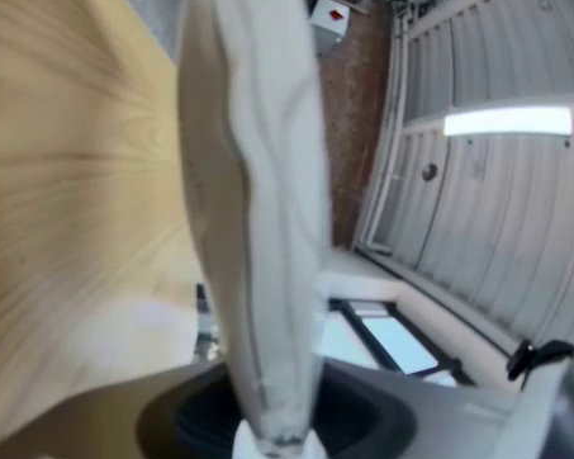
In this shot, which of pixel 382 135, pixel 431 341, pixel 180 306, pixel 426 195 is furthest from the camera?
pixel 382 135

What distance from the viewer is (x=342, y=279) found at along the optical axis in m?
1.712

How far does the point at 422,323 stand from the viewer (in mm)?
1545

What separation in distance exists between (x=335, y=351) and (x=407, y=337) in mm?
949

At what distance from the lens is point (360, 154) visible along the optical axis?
106.62 inches

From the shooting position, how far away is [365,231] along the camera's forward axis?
2637 millimetres

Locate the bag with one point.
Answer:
[247, 192]

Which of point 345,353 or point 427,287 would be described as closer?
point 345,353

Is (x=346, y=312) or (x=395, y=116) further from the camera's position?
(x=395, y=116)

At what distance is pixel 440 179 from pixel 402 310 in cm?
160.7

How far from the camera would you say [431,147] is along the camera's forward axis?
2.153 metres

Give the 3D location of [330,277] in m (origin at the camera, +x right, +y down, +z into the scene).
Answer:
(0.395, 0.424, 1.674)

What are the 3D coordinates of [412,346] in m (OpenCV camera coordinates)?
(1.209, 1.050, 1.412)

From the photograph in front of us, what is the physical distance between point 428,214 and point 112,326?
9.026 ft

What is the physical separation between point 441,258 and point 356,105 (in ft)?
7.578

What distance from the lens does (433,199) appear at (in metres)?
2.052

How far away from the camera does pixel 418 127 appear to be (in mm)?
2250

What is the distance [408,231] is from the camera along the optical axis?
236.9 centimetres
